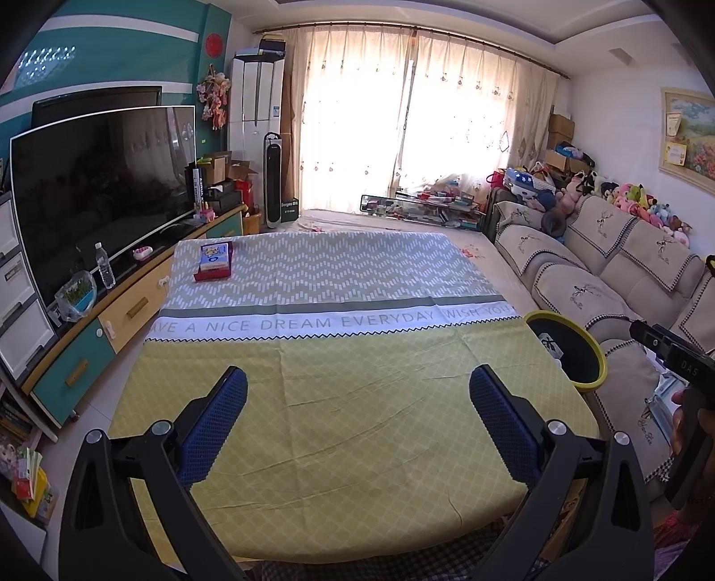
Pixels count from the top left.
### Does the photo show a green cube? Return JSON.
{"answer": false}

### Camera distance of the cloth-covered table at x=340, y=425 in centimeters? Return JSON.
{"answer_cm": 24.7}

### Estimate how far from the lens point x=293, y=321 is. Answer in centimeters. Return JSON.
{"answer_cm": 37.4}

